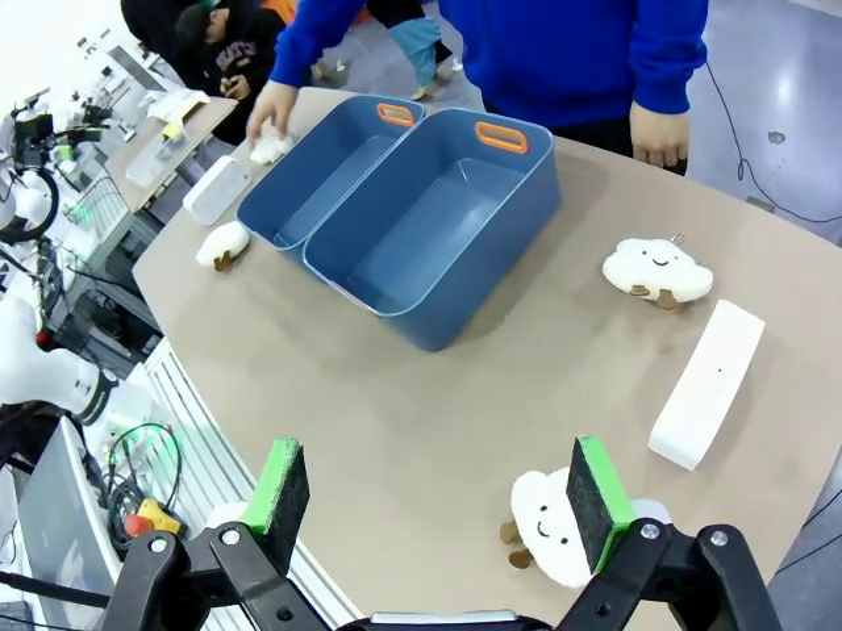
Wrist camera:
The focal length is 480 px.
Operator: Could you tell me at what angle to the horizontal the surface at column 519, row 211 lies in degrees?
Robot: 87
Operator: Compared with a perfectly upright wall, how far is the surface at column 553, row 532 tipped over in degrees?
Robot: 82
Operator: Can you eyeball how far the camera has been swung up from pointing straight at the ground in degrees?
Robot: 39
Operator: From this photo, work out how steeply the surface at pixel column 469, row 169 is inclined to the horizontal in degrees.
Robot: 11
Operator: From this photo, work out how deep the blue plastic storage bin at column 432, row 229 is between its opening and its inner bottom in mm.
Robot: 91
